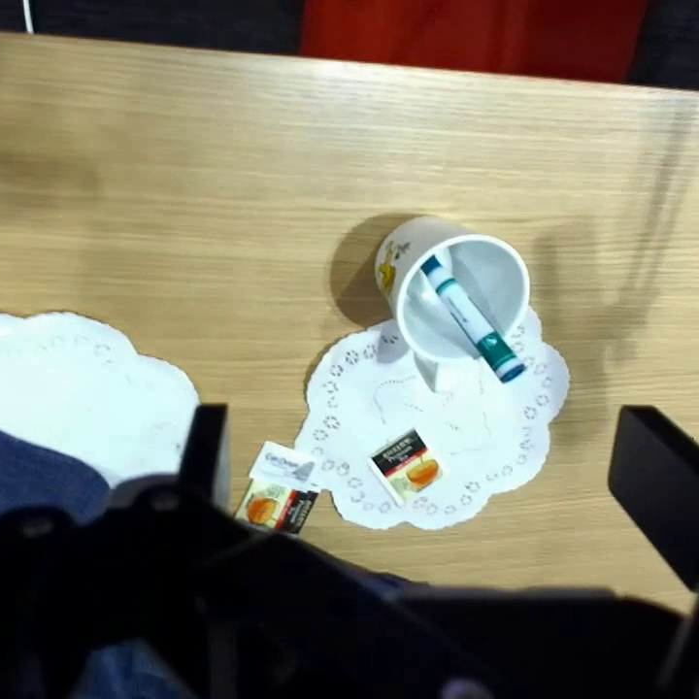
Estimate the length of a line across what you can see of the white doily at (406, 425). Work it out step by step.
Real size ≈ 24.1 cm
Edge pixels: (298, 434), (557, 413)
Size in pixels = √((557 − 298)² + (434 − 413)²) = 260 px
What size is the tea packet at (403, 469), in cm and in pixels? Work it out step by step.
Real size ≈ 4.8 cm
Edge pixels: (384, 482), (429, 452)
Size in pixels = √((429 − 384)² + (482 − 452)²) = 54 px
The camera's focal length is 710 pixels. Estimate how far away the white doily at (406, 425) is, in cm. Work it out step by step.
Distance from the camera = focal length × real size ÷ size in pixels = 710 × 24.1 ÷ 260 = 65.8 cm
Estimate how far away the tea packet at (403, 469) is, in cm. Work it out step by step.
Distance from the camera = focal length × real size ÷ size in pixels = 710 × 4.8 ÷ 54 = 63.1 cm
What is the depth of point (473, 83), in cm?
51.4
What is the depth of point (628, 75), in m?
1.280
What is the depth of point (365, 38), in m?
1.168
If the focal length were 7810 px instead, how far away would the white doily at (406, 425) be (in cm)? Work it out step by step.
Distance from the camera = focal length × real size ÷ size in pixels = 7810 × 24.1 ÷ 260 = 723.9 cm
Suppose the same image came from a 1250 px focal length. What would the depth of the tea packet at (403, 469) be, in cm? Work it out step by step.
Distance from the camera = focal length × real size ÷ size in pixels = 1250 × 4.8 ÷ 54 = 111.1 cm
